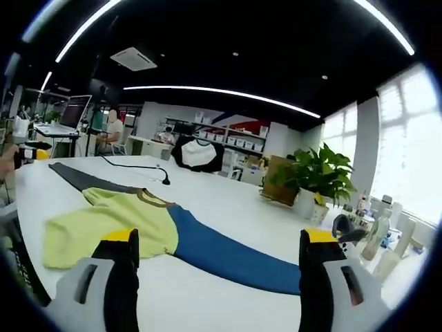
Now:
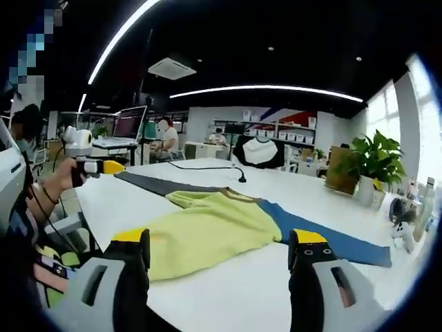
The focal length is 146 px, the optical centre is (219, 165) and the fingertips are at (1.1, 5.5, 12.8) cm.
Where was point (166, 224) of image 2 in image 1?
[66, 219]
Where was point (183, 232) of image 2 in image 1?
[77, 228]
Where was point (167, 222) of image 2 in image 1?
[68, 217]
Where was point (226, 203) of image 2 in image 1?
[128, 205]
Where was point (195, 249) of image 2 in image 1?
[83, 246]
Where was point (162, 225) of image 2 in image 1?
[63, 219]
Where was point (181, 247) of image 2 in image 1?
[71, 243]
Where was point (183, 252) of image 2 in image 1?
[72, 247]
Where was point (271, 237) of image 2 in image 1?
[163, 248]
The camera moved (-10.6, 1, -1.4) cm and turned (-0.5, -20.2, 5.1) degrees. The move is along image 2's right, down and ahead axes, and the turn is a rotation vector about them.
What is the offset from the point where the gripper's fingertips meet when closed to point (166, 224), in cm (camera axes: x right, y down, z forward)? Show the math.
Same point in image 1: (66, 219)
Lens distortion: too large to triangulate
Depth: about 24.6 cm
Right of the camera: about -10.1 cm
Down from the camera: about 11.1 cm
Offset = (right, down, depth) - fingertips = (-10.1, 11.1, 24.6) - (1.1, 5.5, 12.8) = (-11.2, 5.6, 11.8) cm
If I closed now, would that point be between the fingertips? no
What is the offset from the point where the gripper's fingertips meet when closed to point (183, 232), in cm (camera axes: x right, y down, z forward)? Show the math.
Same point in image 1: (77, 228)
Lens distortion: too large to triangulate
Depth: about 22.5 cm
Right of the camera: about -6.2 cm
Down from the camera: about 11.3 cm
Offset = (right, down, depth) - fingertips = (-6.2, 11.3, 22.5) - (1.1, 5.5, 12.8) = (-7.3, 5.8, 9.7) cm
If I closed now, would that point be between the fingertips? no
